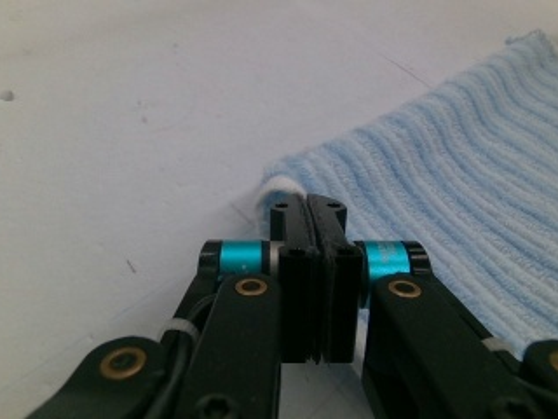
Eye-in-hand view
- The spot at (119, 149): less than 9 centimetres from camera? (Y/N)
- N
- So which is further, the spot at (333, 210) or the spot at (246, 171)?
- the spot at (246, 171)
- Out of the spot at (171, 79) and the spot at (354, 185), which is closer in?
- the spot at (354, 185)
- depth from camera for the spot at (199, 130)
Answer in centimetres.
- 16.6 centimetres
